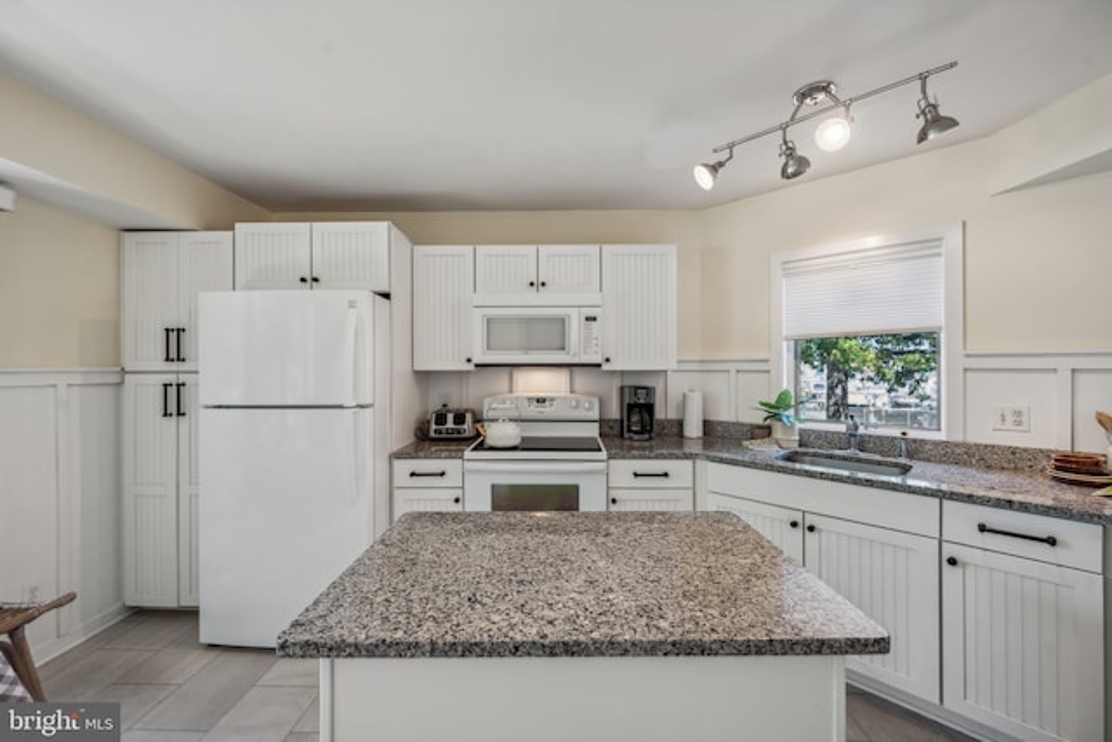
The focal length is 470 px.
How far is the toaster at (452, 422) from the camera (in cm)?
298.0
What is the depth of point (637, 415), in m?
3.04
